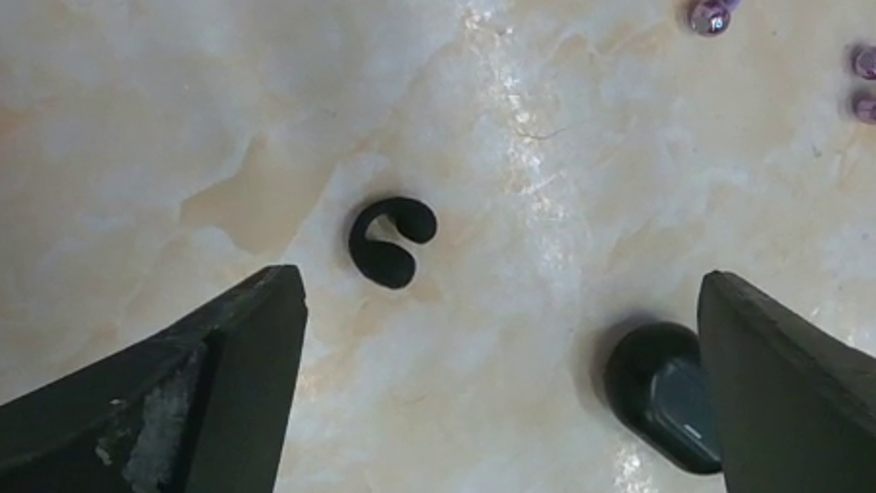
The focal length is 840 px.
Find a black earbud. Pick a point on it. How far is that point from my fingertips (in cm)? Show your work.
Where the fingertips would meet: pixel (494, 294), depth ~ 14.9 cm
Black earbud: pixel (386, 264), depth ~ 24.3 cm
Ahead = object depth - fingertip depth = 24.3 - 14.9 = 9.4 cm
Right of the fingertips ~ -3.1 cm
Down from the fingertips ~ 0.3 cm
Straight-line distance = sqrt(ahead**2 + right**2 + down**2) = sqrt(9.4**2 + (-3.1)**2 + 0.3**2) = 9.9 cm
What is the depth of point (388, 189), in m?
0.249
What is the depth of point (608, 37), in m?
0.271
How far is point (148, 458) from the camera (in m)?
0.086
